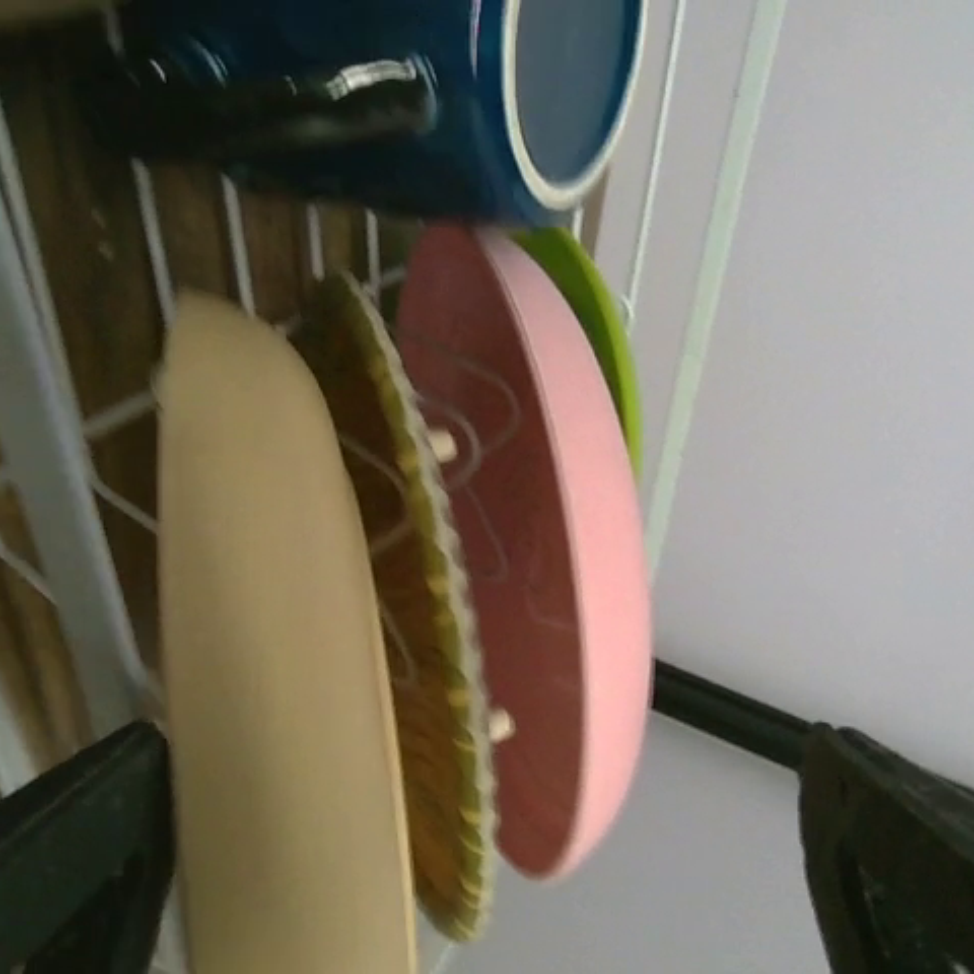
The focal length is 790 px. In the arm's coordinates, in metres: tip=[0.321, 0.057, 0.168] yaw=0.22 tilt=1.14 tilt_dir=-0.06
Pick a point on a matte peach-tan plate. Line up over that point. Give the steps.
Matte peach-tan plate: pixel (268, 648)
Where the gripper would land: (366, 718)
Offset right in the picture: about -0.003 m
Offset up in the picture: about 0.011 m
Picture right, in the arm's axes = (cos(yaw), sin(yaw)) = (cos(0.22), sin(0.22)) = (0.976, 0.218)
Picture up, in the arm's axes = (-sin(yaw), cos(yaw)) = (-0.218, 0.976)
Move = offset right * picture right + offset up * picture up = -0.003 * (0.976, 0.218) + 0.011 * (-0.218, 0.976) = (-0.005, 0.010) m
New position = tip + move = (0.321, 0.057) + (-0.005, 0.010) = (0.316, 0.067) m
Distance to move = sqrt((-0.005)^2 + 0.010^2) = 0.011 m
Lined up before the move (within 0.02 m)? 0.011 < 0.02, so yes
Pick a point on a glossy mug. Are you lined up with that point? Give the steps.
Glossy mug: pixel (443, 100)
Where the gripper would land: (366, 718)
Offset right in the picture: about 0.093 m
Offset up in the picture: about 0.050 m
Picture right, in the arm's axes = (cos(yaw), sin(yaw)) = (cos(0.22), sin(0.22)) = (0.976, 0.218)
Picture up, in the arm's axes = (-sin(yaw), cos(yaw)) = (-0.218, 0.976)
Move = offset right * picture right + offset up * picture up = 0.093 * (0.976, 0.218) + 0.050 * (-0.218, 0.976) = (0.080, 0.069) m
New position = tip + move = (0.321, 0.057) + (0.080, 0.069) = (0.401, 0.126) m
Distance to move = sqrt(0.080^2 + 0.069^2) = 0.106 m
Lined up (within 0.02 m)? 0.106 >= 0.02, so no
